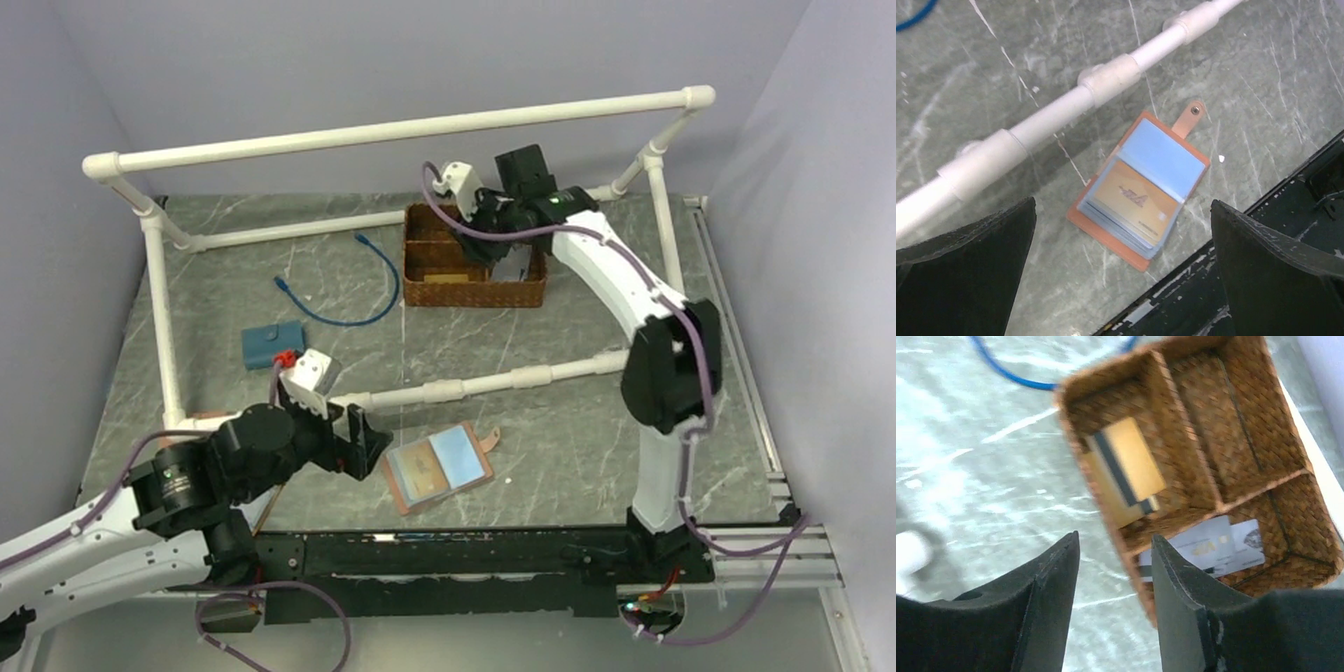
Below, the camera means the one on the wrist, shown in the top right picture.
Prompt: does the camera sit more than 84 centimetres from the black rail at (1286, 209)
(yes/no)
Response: No.

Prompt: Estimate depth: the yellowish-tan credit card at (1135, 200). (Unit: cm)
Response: 32.4 centimetres.

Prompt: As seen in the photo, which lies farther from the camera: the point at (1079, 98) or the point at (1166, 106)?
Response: The point at (1166, 106).

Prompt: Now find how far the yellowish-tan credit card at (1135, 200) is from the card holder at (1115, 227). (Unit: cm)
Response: 3.7 centimetres.

